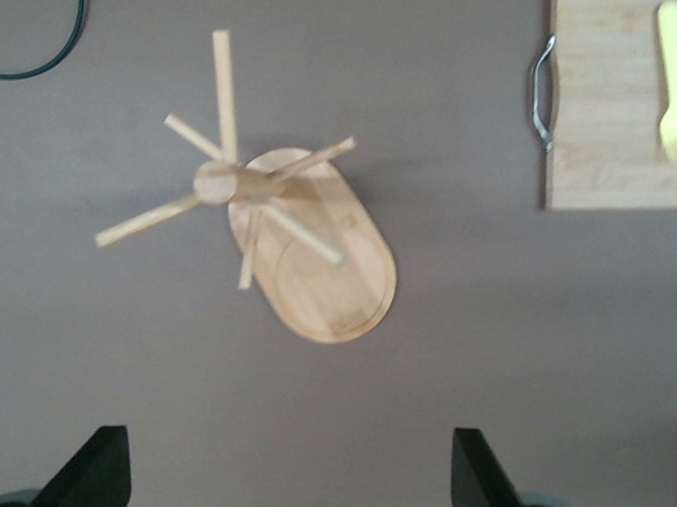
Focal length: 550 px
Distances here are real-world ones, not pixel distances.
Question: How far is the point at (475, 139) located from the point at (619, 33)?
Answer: 0.174 m.

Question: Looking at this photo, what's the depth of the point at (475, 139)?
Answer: 0.582 m.

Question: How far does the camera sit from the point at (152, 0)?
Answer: 0.563 m.

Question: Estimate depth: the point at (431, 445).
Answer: 0.619 m.

